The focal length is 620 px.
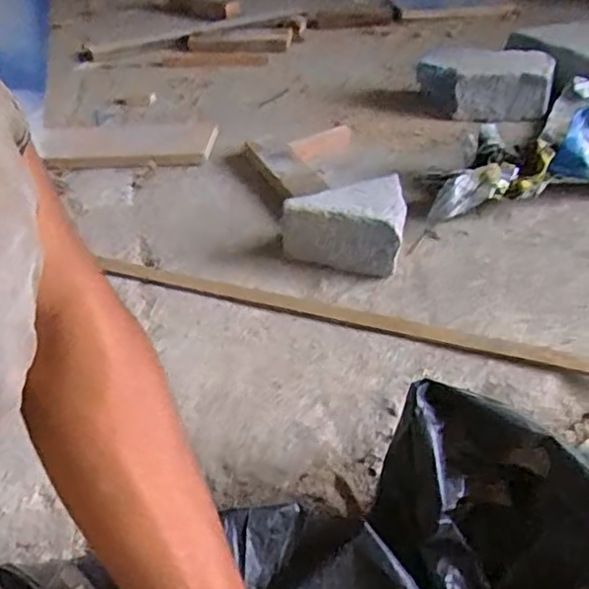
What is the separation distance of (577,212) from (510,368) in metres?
0.295

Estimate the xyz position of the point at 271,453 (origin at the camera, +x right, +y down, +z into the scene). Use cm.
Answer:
(-1.9, 13.2, 51.8)

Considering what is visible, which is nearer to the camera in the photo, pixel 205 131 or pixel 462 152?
pixel 462 152

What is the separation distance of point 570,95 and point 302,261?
22.94 inches

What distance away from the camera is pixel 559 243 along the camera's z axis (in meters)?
0.707

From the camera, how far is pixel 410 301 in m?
0.642

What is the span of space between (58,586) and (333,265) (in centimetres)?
41.3

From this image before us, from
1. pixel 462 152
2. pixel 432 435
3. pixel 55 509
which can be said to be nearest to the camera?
pixel 432 435

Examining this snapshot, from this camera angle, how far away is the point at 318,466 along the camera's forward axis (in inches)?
20.50

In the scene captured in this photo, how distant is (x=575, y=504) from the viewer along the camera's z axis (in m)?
0.374

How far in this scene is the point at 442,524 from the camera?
0.392 metres

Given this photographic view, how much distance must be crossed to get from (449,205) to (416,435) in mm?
384

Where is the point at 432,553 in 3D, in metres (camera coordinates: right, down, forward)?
(0.089, 0.168, 0.400)

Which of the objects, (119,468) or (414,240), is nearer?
(119,468)

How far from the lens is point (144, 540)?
306 millimetres

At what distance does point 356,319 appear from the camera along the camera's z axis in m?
0.623

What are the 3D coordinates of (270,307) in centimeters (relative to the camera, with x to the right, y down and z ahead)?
(-2.5, 1.4, 65.2)

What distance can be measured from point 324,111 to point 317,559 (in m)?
0.875

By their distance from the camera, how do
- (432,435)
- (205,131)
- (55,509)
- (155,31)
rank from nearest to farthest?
(432,435)
(55,509)
(205,131)
(155,31)

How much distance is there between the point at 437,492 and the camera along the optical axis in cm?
39.0

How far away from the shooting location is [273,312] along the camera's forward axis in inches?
25.44

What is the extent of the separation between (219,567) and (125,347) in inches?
4.82
